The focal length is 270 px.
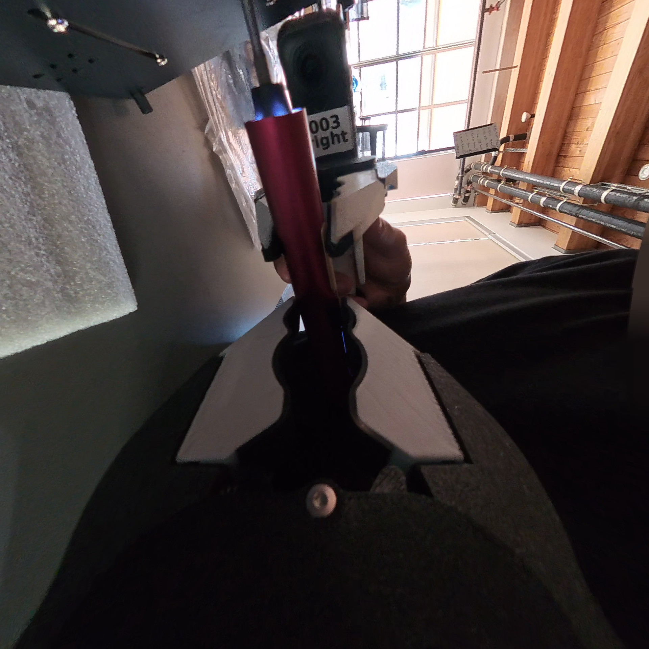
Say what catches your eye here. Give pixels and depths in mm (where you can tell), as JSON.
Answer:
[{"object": "large multi-pane window", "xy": [414, 77]}, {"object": "dark sleeve", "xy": [526, 333], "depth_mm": 215}]

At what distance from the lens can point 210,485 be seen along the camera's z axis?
0.058 meters

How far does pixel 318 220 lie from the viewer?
0.111 metres

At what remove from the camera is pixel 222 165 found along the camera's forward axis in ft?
0.845

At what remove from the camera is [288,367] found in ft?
0.811

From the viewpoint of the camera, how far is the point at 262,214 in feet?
0.458

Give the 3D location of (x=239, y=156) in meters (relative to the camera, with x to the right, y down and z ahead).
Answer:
(-0.090, -0.179, 0.290)

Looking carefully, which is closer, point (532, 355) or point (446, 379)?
point (446, 379)

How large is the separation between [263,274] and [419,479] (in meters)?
0.325

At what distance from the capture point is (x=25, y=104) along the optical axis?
10.9 centimetres

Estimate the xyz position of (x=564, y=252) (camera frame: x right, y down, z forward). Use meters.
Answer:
(2.783, -0.838, 3.160)

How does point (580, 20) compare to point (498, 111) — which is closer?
point (580, 20)

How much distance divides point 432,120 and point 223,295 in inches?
247.31

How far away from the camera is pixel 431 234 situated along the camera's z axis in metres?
4.582

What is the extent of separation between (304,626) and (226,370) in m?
0.063

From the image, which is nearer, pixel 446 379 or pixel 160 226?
pixel 446 379

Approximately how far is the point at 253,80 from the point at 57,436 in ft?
1.317

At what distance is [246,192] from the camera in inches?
11.69
